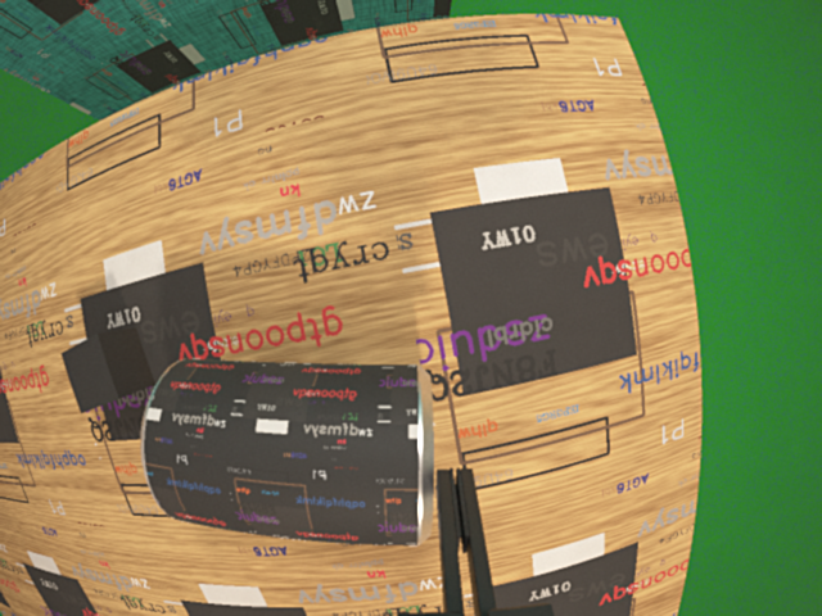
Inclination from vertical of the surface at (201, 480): 89 degrees
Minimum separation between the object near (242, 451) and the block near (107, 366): 3.9cm
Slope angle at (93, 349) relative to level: 0 degrees
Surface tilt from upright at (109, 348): 1 degree
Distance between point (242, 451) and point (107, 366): 10.1cm
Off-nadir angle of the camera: 3 degrees
